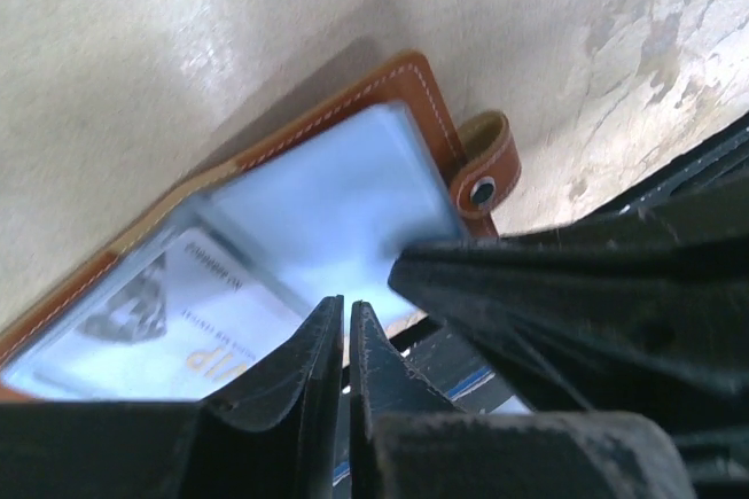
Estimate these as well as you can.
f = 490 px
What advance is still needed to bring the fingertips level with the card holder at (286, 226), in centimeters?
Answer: 1.6 centimeters forward.
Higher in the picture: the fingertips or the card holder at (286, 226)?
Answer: In the picture, the card holder at (286, 226) appears higher than the fingertips.
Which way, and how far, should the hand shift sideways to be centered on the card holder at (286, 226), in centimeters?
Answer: From here, 1.8 centimeters to the left.
